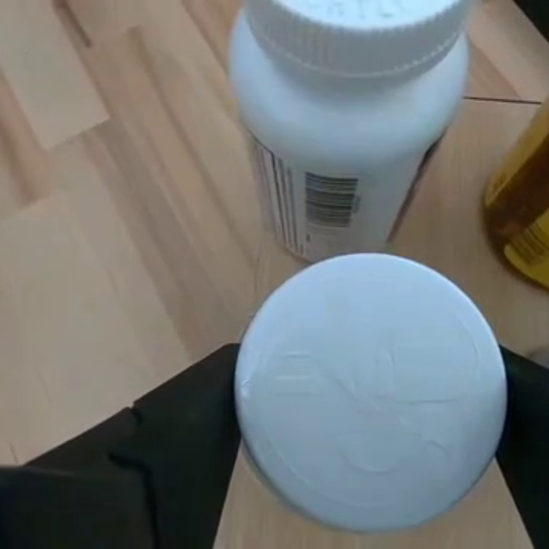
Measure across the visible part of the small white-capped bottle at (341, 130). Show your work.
Actual size ≈ 5.2 cm
Opposite edges: (249, 130), (444, 130)
Size in the image = 444 - 249 = 195 px
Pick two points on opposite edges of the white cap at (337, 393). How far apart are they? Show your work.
Actual size ≈ 4.8 cm
Opposite edges: (235, 393), (505, 393)
Size in the image = 505 - 235 = 270 px
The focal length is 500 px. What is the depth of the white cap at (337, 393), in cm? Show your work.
Distance from the camera = focal length * actual size / size in the image = 500 * 4.8 / 270 = 8.9 cm
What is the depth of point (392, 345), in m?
0.088
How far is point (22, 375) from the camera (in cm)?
24.2
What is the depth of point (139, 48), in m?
0.294
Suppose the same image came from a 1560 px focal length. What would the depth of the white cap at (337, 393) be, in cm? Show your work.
Distance from the camera = focal length * actual size / size in the image = 1560 * 4.8 / 270 = 27.7 cm
